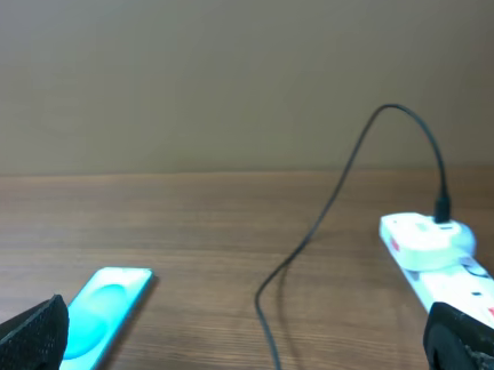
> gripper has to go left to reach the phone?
Yep
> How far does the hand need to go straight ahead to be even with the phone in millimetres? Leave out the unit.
203
